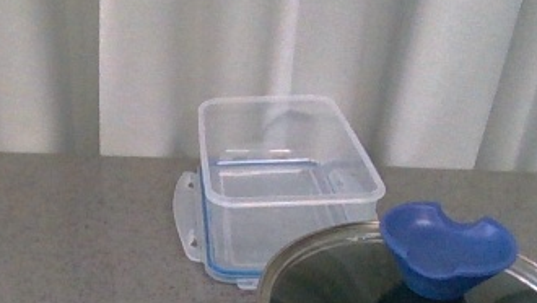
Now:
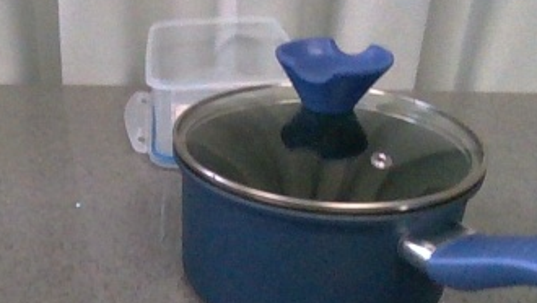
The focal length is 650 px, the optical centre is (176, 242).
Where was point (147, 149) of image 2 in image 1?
[201, 257]
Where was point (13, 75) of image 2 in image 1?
[48, 142]
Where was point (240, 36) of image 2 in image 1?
[292, 112]
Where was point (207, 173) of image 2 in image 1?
out of view
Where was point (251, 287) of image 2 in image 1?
out of view
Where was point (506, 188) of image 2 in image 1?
out of view
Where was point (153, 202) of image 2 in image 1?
out of view
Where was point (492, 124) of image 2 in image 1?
out of view
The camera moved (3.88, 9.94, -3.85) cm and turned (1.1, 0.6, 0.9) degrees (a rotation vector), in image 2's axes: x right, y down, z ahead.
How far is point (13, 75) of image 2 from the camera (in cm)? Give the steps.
Match in image 1: (48, 142)
Lens distortion: small
With the camera's turn undone = (48, 142) rotated by (-1.1, -0.6, -0.9) degrees = (40, 157)
Shift in y = 157 - 75 = 82 px
Pixels from centre = 157 - 242 = -85 px
Depth = (focal length * move down - pixels from centre * move ahead) / shift = (650 * 9.94 - (-85) * (-3.85)) / 82 = (6461 - 327.25) / 82 = 6133.75 / 82 = 74.8 cm
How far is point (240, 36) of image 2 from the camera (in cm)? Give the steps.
Match in image 1: (292, 112)
Lens distortion: small
With the camera's turn undone = (292, 112) rotated by (-1.1, -0.6, -0.9) degrees = (283, 123)
Shift in y = 123 - 36 = 87 px
Pixels from centre = 123 - 242 = -119 px
Depth = (focal length * move down - pixels from centre * move ahead) / shift = (650 * 9.94 - (-119) * (-3.85)) / 87 = (6461 - 458.15) / 87 = 6002.85 / 87 = 69.0 cm
